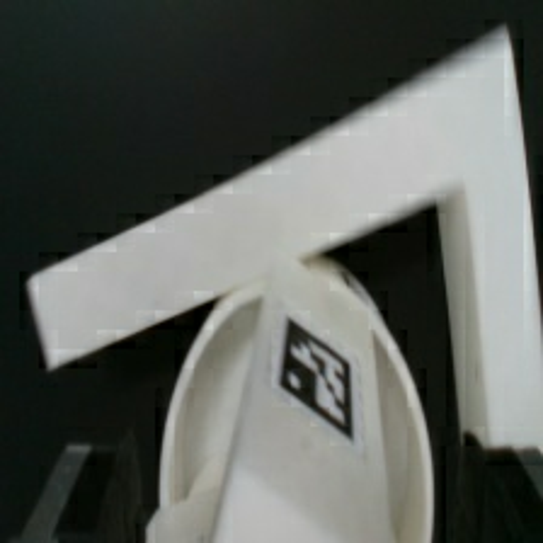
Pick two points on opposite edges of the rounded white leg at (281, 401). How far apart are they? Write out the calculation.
Actual size ≈ 8.8 cm
Edges: (173, 401), (418, 401)
Apparent size = 418 - 173 = 245 px
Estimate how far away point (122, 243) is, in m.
0.136
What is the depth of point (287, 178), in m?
0.131
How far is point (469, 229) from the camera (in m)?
0.132
